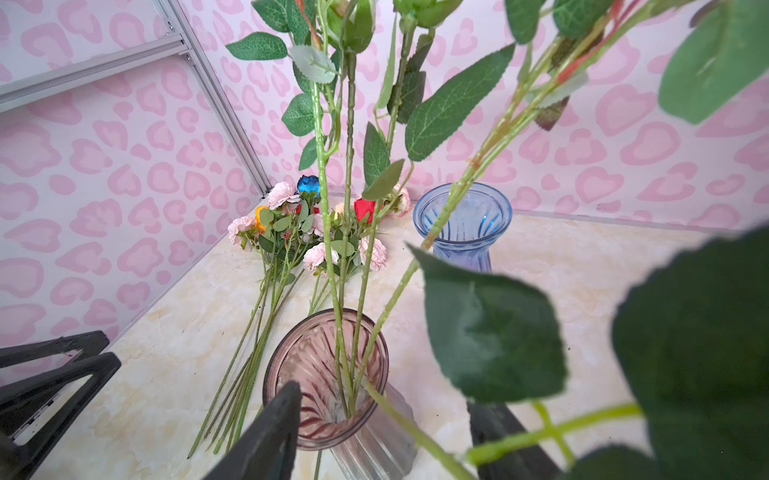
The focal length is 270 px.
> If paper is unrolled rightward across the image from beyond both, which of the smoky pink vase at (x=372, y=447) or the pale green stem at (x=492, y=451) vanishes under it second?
the pale green stem
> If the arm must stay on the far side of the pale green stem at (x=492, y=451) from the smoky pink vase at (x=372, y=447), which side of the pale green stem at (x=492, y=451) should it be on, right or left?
right
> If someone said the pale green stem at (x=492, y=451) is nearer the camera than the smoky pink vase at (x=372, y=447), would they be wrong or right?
right
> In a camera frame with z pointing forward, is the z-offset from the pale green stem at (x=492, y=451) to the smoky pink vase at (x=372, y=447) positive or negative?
positive
